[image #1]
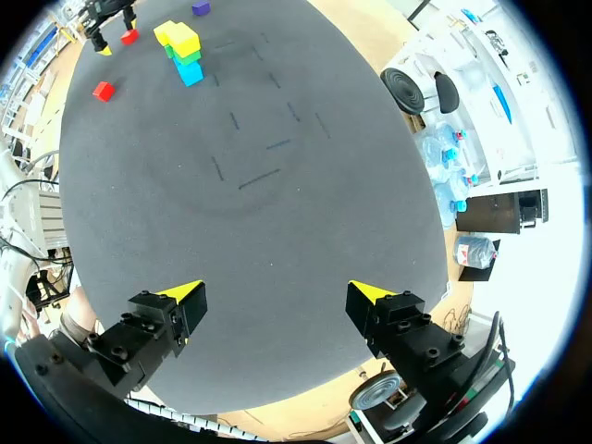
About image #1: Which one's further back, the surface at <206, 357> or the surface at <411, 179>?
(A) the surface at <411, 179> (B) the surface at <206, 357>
A
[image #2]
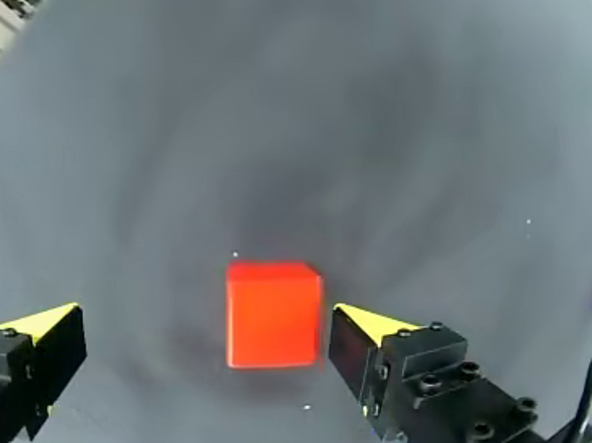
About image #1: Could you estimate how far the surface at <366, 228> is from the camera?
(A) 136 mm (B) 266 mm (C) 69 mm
B
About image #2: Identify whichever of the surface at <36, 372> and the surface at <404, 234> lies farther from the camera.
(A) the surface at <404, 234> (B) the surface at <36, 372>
A
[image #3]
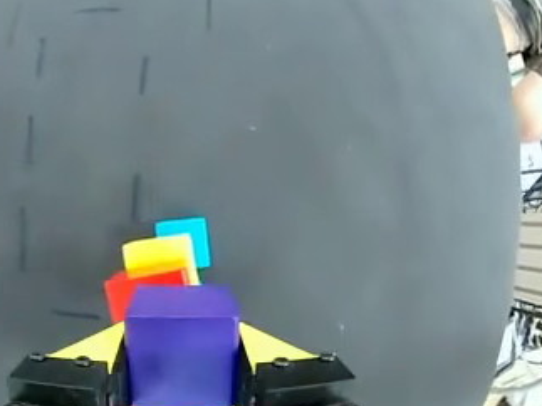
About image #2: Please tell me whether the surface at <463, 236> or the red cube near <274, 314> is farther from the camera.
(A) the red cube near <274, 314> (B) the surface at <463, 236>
B
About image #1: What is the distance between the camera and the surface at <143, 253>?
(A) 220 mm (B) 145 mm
A
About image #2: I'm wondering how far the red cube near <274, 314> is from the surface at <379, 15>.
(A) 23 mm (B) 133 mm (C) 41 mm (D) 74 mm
B
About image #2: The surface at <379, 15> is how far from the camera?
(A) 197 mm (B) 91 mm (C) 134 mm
C
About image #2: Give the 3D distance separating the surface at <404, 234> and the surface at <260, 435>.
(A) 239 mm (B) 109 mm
B
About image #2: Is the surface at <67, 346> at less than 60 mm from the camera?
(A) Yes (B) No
B
